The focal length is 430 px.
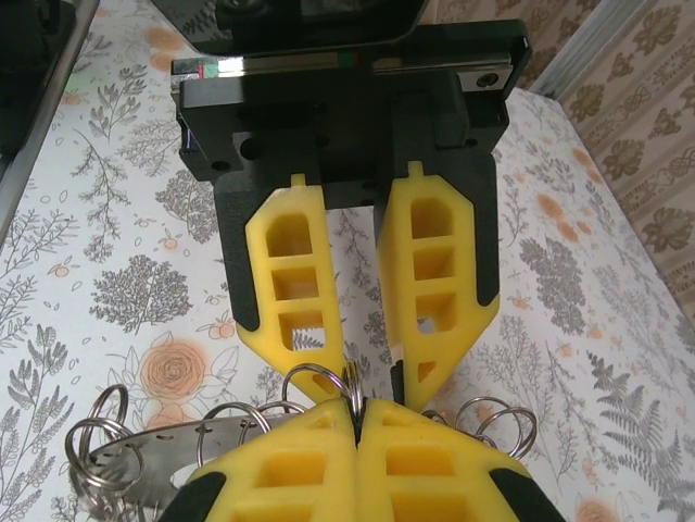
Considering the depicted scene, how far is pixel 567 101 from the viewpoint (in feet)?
2.583

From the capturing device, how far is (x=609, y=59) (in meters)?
0.713

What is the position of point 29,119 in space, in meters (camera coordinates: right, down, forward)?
(-0.251, -0.111, 0.328)

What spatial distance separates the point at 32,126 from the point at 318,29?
35.0cm

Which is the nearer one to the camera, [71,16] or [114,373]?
[114,373]

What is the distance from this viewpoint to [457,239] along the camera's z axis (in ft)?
0.343

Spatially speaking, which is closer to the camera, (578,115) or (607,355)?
(607,355)

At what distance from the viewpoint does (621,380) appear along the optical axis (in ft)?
1.389

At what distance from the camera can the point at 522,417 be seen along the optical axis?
1.158 feet

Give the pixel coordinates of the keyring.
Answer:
(351, 377)

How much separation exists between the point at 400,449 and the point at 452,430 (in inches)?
0.41

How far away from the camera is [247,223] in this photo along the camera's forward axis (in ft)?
0.336

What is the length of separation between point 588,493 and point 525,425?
7.0 cm

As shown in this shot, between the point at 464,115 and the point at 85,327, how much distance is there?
26.7cm

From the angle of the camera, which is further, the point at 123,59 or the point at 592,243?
the point at 592,243

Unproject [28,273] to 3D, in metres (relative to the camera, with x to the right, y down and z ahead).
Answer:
(-0.208, 0.008, 0.271)

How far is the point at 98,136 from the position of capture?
1.143 feet

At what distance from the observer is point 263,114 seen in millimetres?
108
